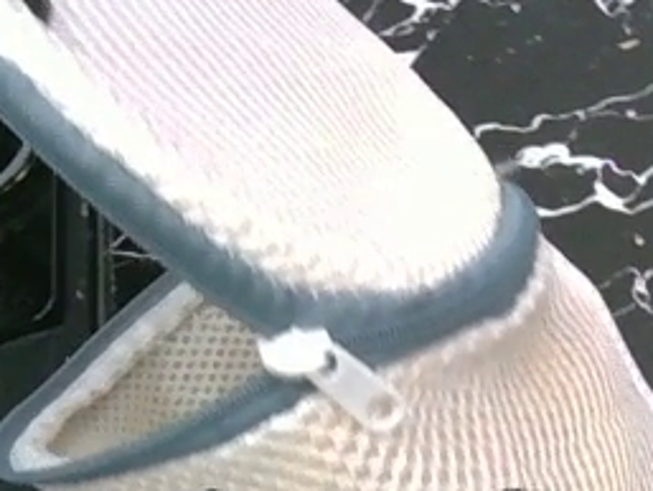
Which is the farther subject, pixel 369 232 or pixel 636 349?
pixel 636 349

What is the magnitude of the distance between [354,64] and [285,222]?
4.8 centimetres

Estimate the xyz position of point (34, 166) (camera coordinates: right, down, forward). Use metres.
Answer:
(-0.130, -0.034, 0.514)

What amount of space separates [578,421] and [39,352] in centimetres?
30.3

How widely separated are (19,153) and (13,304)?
0.072 metres

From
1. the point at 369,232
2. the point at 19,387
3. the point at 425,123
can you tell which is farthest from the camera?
the point at 19,387

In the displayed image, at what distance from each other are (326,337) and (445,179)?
0.046 m

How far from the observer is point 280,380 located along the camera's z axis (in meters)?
0.168

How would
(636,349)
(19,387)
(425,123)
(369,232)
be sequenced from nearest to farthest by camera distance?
(369,232), (425,123), (636,349), (19,387)

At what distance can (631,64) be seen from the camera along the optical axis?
44.6 cm

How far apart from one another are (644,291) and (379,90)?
21.2 cm

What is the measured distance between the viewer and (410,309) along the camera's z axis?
0.174 metres

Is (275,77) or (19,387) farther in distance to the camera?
(19,387)

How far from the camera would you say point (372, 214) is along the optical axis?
0.587 ft

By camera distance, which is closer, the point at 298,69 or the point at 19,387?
the point at 298,69

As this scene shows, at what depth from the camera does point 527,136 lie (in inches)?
17.43

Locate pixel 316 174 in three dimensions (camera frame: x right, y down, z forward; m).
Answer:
(-0.001, -0.011, 0.178)

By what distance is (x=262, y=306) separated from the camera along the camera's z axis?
0.162m

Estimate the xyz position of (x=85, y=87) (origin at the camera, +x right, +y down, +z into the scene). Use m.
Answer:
(-0.031, -0.020, 0.151)

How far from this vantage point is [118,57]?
0.169 m

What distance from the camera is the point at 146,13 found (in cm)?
17.8

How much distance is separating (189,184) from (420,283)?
0.042 metres

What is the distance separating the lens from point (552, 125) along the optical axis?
1.447ft
